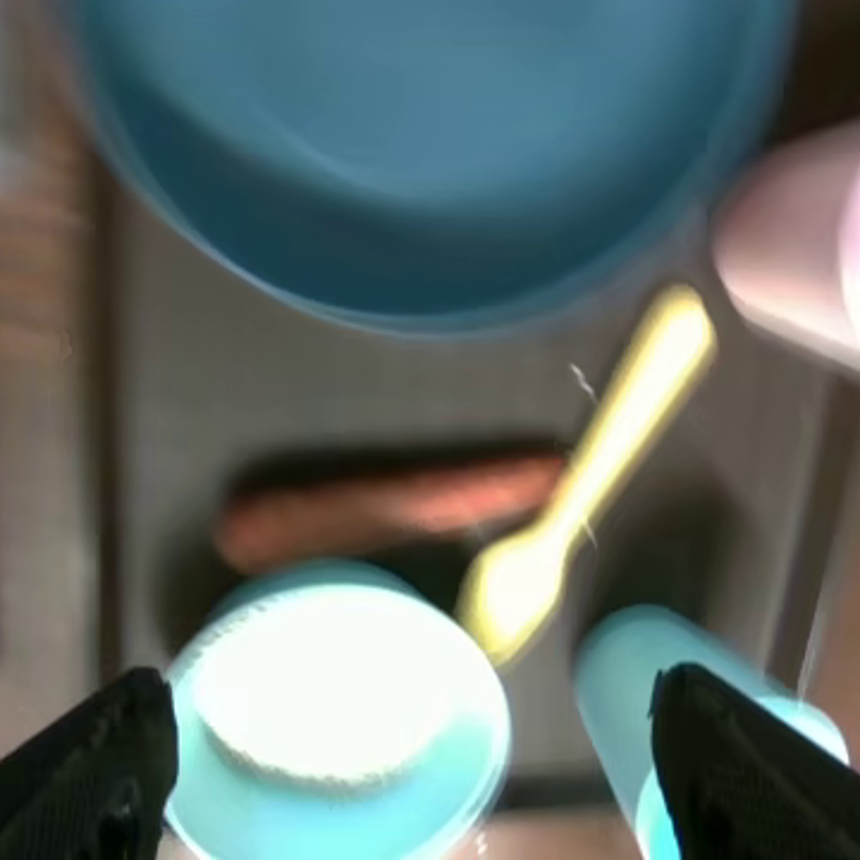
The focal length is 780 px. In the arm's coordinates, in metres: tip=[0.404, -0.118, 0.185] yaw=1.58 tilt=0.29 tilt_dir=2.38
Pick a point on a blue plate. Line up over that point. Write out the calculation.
Blue plate: pixel (426, 156)
Where the gripper would land: (295, 394)
Error right in the image ≈ 0.046 m
Error up in the image ≈ 0.082 m
Image right, in the arm's axes = (cos(yaw), sin(yaw)) = (cos(1.58), sin(1.58)) = (-0.009, 1.000)
Image up, in the arm's axes = (-sin(yaw), cos(yaw)) = (-1.000, -0.009)
Move = error right · image right + error up · image up = 0.046 · (-0.009, 1.000) + 0.082 · (-1.000, -0.009) = (-0.082, 0.045) m
New position = tip + move = (0.404, -0.118) + (-0.082, 0.045) = (0.322, -0.073) m
Distance to move = √((-0.082)² + 0.045²) = 0.094 m
Lined up already (within 0.02 m)? 0.094 ≥ 0.02, so no
